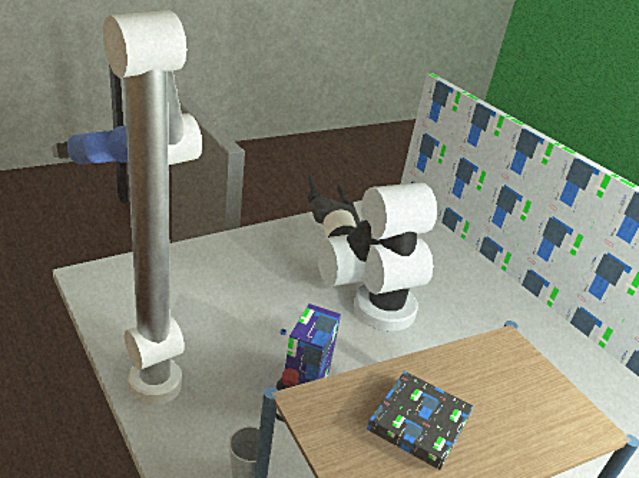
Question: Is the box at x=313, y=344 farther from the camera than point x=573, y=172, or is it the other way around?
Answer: Point x=573, y=172 sits farther back.

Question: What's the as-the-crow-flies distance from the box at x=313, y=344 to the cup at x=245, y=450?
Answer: It's about 21.2 cm.

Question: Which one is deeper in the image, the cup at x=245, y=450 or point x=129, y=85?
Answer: It's the cup at x=245, y=450.

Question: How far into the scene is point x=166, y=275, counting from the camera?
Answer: Point x=166, y=275 sits about 101.2 cm away.

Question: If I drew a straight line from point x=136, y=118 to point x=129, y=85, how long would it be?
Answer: The distance is about 4.4 cm.

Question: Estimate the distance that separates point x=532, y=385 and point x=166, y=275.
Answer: It's about 58.5 cm.

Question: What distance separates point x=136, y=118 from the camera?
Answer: It's about 84.1 cm away.

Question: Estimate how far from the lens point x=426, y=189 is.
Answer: About 131.9 cm.

